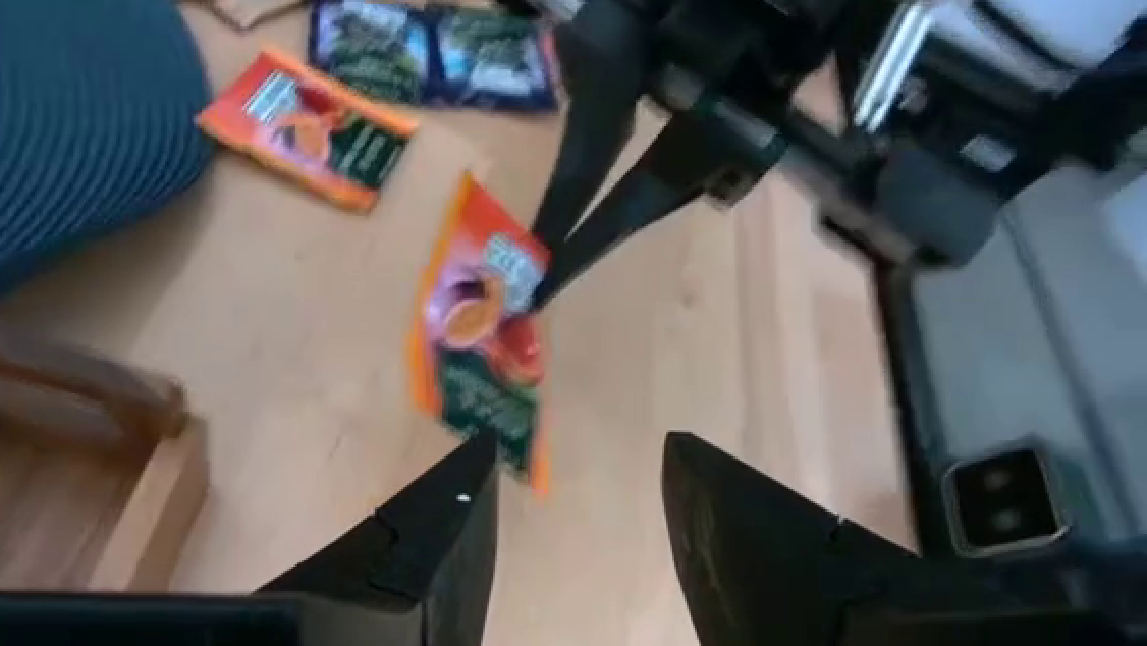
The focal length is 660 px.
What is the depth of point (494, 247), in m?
0.188
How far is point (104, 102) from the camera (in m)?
0.253
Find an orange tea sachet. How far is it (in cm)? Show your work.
Pixel: (320, 135)
Opposite edges: (231, 86), (391, 170)
Size in pixels = √((391 - 231)² + (170 - 86)²) = 181 px
True size ≈ 7.4 cm
Depth = focal length · true size / size in pixels = 660 · 7.4 / 181 = 27.0 cm
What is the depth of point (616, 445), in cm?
26.5
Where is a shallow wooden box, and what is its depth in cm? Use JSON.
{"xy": [80, 508], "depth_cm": 18.0}
